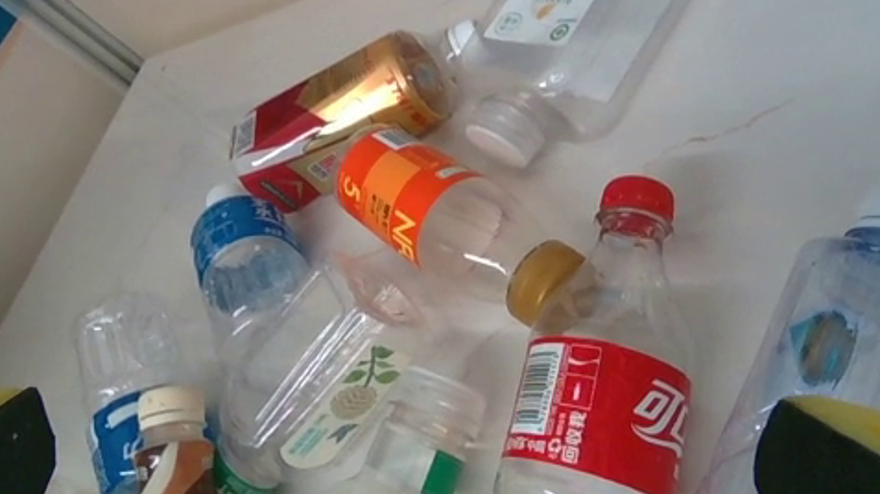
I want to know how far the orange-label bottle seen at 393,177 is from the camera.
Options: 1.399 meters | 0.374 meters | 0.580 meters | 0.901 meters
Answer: 0.374 meters
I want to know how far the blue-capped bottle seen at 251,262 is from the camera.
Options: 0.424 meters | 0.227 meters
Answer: 0.424 meters
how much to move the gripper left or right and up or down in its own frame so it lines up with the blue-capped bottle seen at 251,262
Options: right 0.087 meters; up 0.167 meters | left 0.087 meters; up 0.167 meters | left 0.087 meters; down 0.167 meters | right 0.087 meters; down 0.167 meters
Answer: left 0.087 meters; down 0.167 meters
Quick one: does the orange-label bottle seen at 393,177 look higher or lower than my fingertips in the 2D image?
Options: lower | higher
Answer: higher
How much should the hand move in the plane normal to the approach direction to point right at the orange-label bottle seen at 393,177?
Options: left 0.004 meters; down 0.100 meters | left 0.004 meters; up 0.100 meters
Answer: left 0.004 meters; down 0.100 meters
